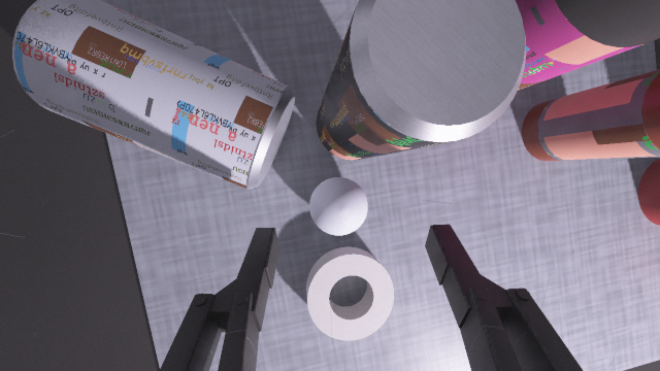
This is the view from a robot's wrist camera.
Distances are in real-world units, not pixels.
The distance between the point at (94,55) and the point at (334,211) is 14cm.
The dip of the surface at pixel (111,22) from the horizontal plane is 38 deg.
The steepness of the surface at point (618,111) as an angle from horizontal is 90 deg.
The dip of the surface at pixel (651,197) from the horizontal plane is 81 deg.
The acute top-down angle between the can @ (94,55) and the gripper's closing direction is 24 deg.
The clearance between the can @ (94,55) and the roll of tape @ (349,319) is 7cm.
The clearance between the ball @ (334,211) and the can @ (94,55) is 3cm.
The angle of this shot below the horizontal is 82 deg.
